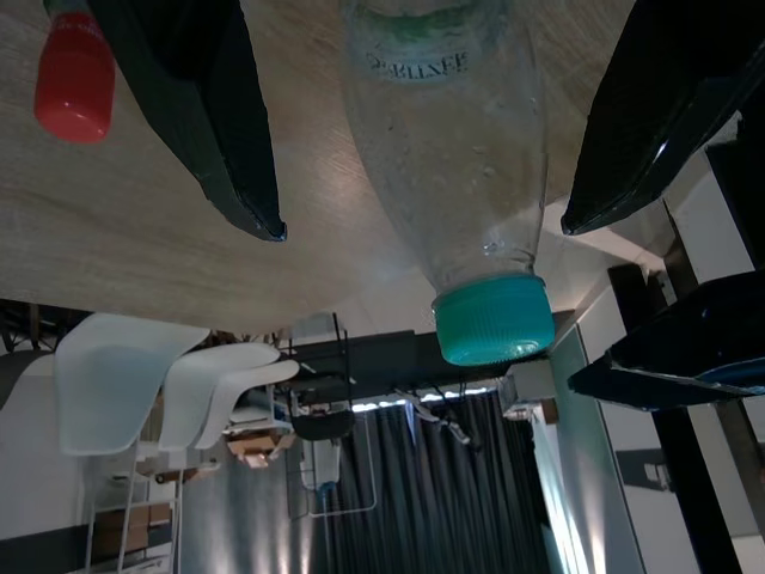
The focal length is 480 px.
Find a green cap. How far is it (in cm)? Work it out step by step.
Location: (495, 319)
Edges: (436, 332), (550, 309)
Apparent size = sqrt((550 - 436)**2 + (332 - 309)**2) = 116 px
Real size ~ 2.4 cm
Distance from the camera = focal length * real size / apparent size = 480 * 2.4 / 116 = 9.9 cm
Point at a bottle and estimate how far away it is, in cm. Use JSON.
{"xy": [80, 113], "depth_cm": 19.1}
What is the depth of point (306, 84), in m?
0.297
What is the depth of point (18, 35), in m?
0.242
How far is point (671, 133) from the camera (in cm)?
7.2
